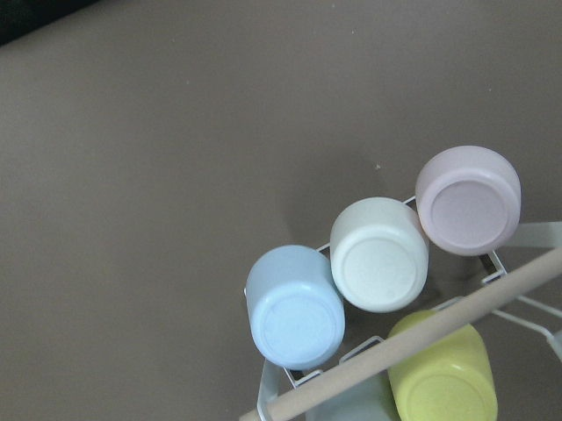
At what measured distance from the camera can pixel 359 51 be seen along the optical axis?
423mm

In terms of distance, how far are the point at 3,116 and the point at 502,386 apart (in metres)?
0.575

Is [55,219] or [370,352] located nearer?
[370,352]

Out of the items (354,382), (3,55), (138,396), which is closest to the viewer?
(354,382)

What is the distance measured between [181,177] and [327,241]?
0.163m

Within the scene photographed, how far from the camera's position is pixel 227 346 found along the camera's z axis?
40.3cm

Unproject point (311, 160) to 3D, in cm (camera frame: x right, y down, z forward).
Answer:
(3.0, -5.3, 41.5)

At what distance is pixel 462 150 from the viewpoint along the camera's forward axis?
0.893ft

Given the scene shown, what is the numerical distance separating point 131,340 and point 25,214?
17.1cm

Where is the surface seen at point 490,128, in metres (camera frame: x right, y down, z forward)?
(0.211, -0.085, 0.411)

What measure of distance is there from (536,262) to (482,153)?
7.7 centimetres

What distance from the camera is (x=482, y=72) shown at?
1.366 feet

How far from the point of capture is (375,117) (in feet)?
1.365

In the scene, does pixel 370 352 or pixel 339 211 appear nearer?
pixel 370 352

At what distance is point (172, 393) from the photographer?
1.316ft

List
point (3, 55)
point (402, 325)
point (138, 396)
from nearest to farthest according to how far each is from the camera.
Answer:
point (402, 325)
point (138, 396)
point (3, 55)

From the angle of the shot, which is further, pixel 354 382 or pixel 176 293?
pixel 176 293

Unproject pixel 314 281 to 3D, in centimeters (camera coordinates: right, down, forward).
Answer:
(2.1, 4.3, 25.2)

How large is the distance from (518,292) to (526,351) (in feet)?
0.693

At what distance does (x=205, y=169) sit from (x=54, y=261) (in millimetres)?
180

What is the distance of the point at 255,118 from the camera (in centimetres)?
42.0

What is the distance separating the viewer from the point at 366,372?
0.231m

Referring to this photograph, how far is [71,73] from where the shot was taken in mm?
431
